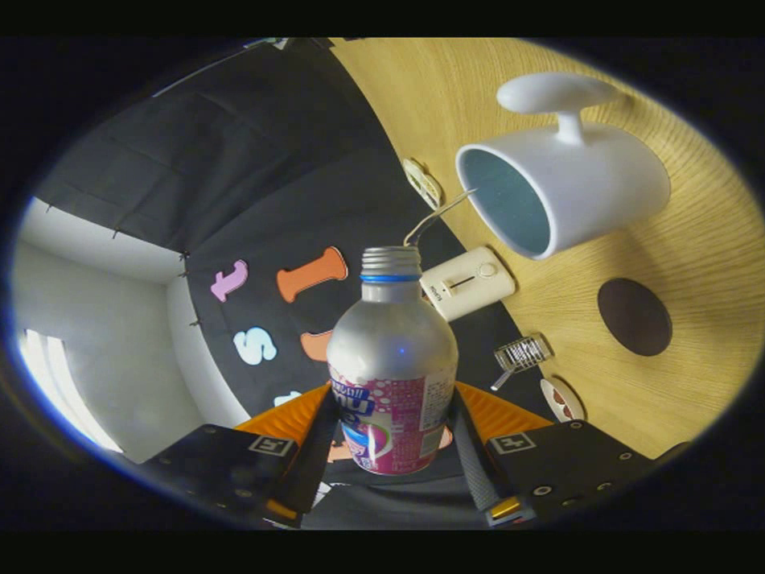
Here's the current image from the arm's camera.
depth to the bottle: 10cm.
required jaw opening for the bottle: 6cm.
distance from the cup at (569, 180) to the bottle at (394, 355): 10cm.
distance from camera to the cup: 7cm.
